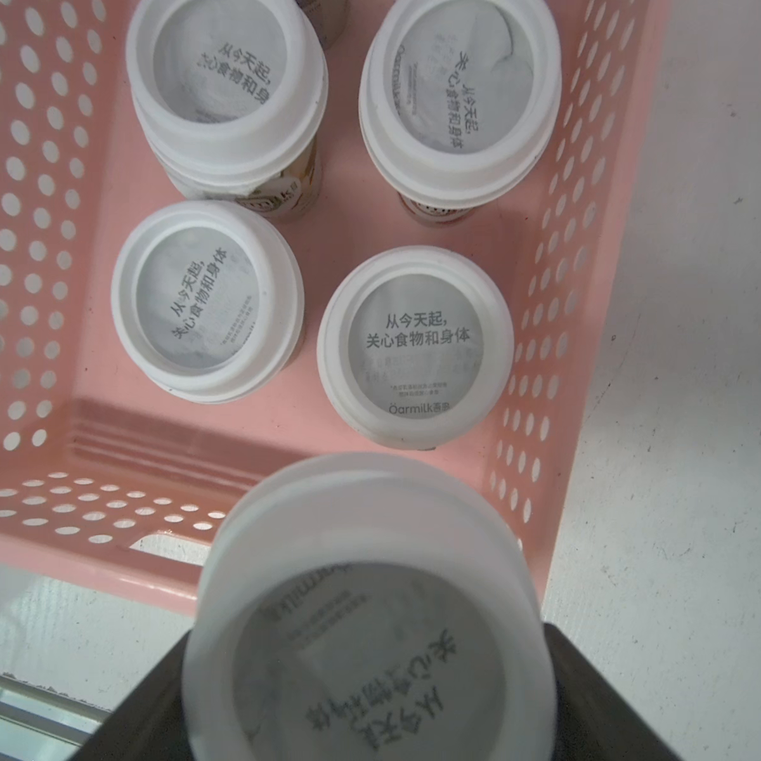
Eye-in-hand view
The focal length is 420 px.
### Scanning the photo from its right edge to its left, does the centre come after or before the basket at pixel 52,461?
before

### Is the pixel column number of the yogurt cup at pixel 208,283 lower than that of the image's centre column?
yes

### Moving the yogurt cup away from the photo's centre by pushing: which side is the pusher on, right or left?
right

